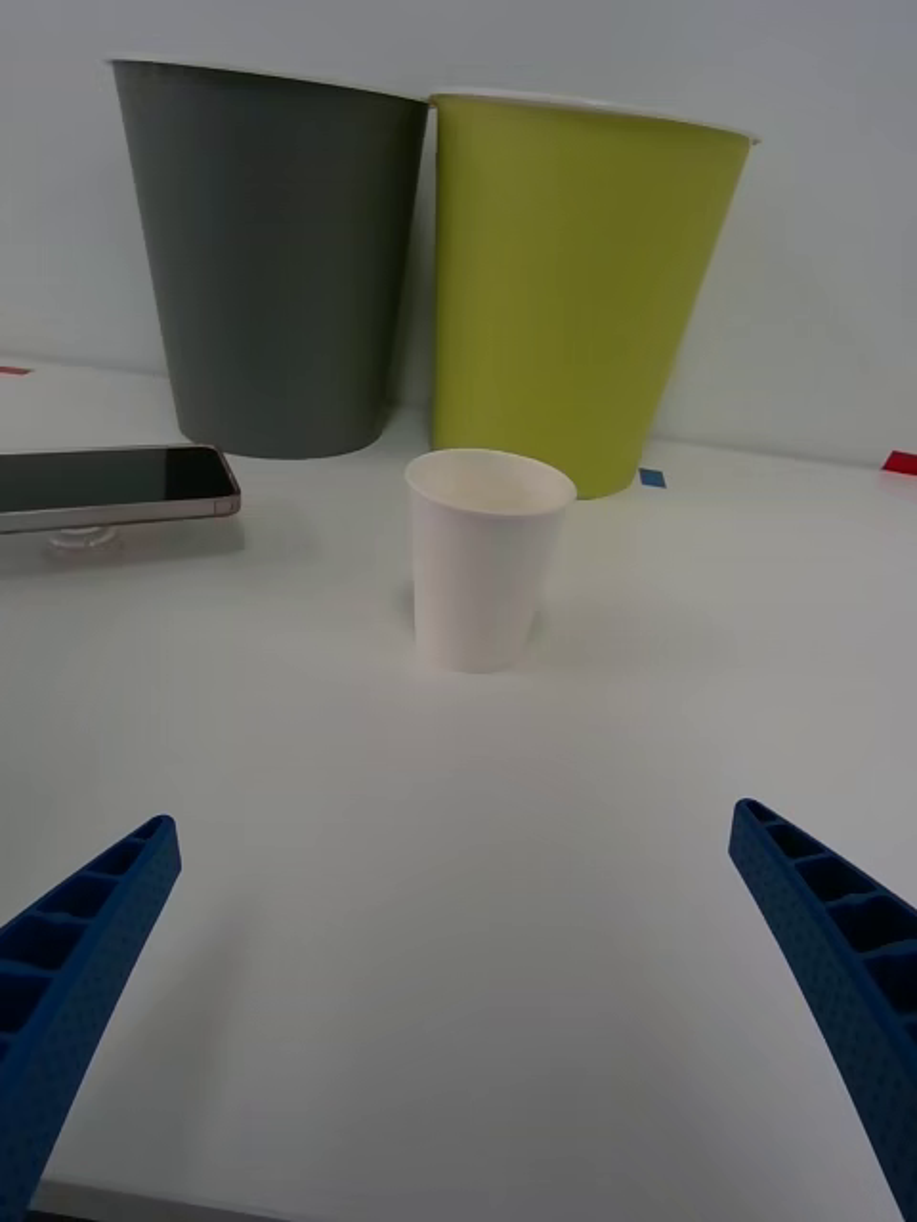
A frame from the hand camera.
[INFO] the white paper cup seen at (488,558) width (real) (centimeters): 5.9
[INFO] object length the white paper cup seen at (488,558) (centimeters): 9.9
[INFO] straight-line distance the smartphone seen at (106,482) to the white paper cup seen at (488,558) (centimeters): 21.2
